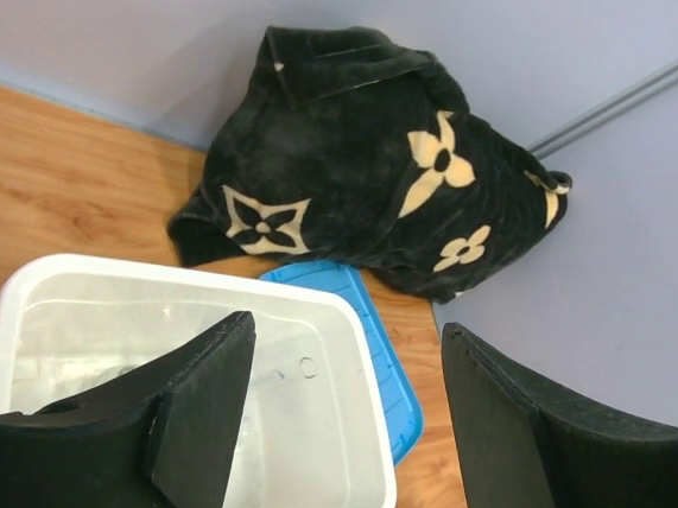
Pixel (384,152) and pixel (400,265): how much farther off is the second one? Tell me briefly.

Pixel (400,265) sits deeper in the scene than pixel (384,152), by 18.8 cm.

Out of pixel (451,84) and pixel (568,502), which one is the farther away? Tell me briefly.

Checking pixel (451,84) against pixel (568,502), the farther from the camera turns out to be pixel (451,84).

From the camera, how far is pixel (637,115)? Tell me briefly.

Seen from the camera, pixel (637,115) lies at a depth of 81.6 cm.

